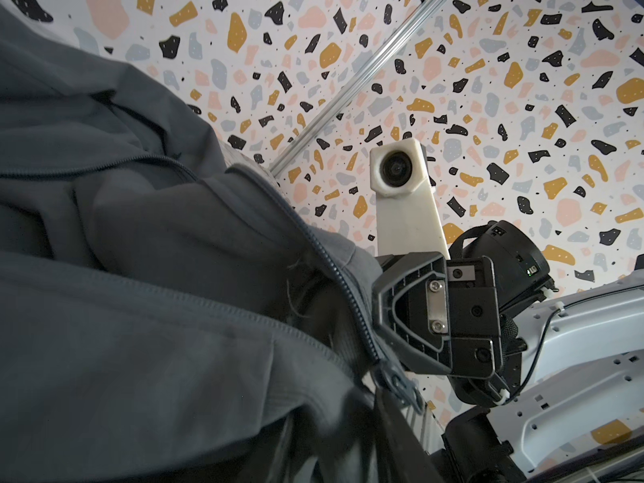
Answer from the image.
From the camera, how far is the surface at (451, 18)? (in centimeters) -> 75.4 cm
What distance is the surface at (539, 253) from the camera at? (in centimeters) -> 20.6 cm
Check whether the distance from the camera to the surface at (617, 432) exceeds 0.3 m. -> Yep
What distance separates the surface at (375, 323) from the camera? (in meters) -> 0.102 m
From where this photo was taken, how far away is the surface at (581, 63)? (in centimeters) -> 65.0 cm
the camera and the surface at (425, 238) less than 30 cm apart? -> Yep
